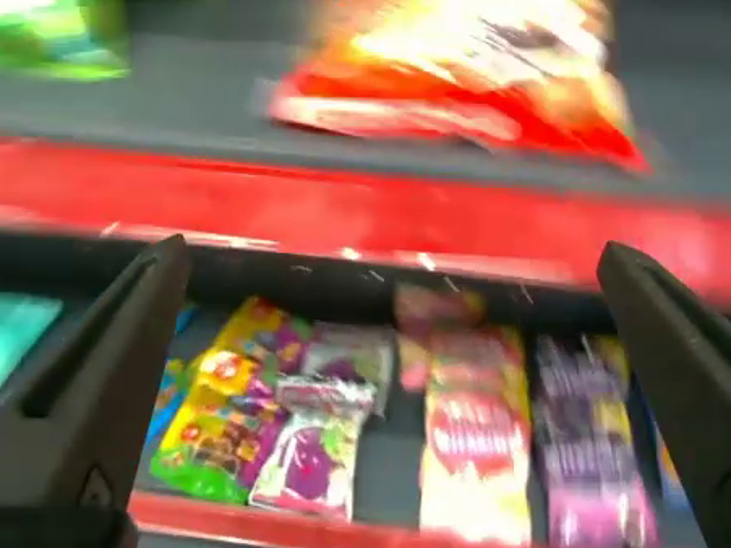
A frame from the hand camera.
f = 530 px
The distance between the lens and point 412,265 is 25 cm.
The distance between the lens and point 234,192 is 25 cm.
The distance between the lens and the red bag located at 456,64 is 25 cm.
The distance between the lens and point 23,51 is 30 cm.
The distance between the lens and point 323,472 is 54 cm.
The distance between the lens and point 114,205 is 26 cm.
